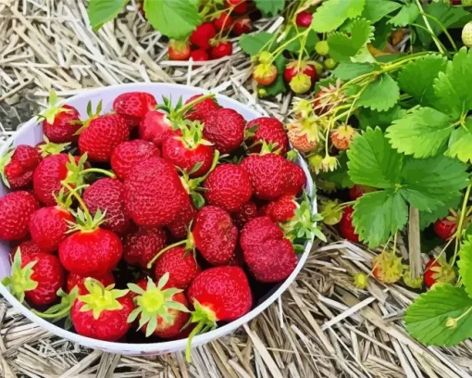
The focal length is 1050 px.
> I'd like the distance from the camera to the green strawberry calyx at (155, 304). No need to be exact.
23 inches
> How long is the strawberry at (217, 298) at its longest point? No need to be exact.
2 inches
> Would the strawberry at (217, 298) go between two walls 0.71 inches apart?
nope
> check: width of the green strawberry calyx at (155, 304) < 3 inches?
yep
